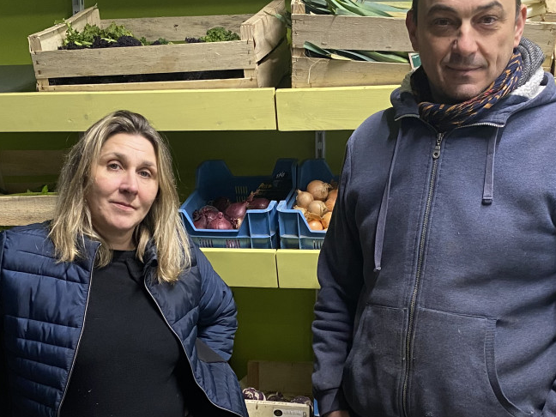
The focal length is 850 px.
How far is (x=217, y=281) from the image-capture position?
2.33m

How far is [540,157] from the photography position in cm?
167

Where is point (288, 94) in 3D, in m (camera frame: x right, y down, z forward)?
(0.03, -0.34, 2.63)

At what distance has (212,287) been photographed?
7.52ft

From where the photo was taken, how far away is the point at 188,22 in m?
3.24

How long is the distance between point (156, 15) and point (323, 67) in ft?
3.53

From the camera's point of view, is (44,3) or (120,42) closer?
(120,42)

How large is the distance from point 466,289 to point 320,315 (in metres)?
0.46

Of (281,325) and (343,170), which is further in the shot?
(281,325)

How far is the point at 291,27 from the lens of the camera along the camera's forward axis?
2738mm

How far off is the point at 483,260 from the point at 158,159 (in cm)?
89

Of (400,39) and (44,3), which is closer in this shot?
(400,39)

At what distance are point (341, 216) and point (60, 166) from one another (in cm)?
182

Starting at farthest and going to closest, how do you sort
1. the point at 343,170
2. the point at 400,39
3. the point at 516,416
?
the point at 400,39, the point at 343,170, the point at 516,416

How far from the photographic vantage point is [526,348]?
1.67 m

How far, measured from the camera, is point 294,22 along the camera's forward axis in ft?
8.69

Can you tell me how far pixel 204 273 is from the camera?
2.29 m

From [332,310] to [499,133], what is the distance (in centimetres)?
59

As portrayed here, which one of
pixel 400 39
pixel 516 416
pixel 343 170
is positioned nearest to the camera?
pixel 516 416

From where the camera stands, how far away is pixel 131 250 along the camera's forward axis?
85.1 inches

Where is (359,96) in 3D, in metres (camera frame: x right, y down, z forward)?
(0.24, -0.33, 2.57)

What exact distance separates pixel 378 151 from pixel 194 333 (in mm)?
708

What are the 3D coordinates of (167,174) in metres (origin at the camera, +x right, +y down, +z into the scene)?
(-0.28, -0.09, 2.19)
